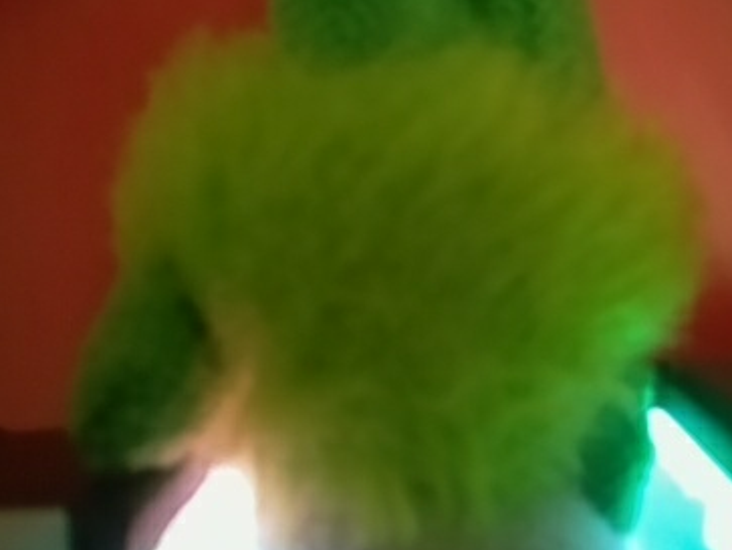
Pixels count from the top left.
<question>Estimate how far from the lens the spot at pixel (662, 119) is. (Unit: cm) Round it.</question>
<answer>7cm or so.</answer>
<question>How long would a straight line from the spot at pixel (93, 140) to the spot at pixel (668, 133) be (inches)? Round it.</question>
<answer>That's roughly 3in.</answer>
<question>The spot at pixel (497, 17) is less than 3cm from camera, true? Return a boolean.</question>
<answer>false</answer>
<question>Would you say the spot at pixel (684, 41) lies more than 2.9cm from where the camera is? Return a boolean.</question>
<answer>true</answer>
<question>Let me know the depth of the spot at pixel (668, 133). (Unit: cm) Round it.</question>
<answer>I'd estimate 7cm.</answer>
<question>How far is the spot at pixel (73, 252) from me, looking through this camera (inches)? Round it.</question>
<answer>The spot at pixel (73, 252) sits about 3in away.</answer>
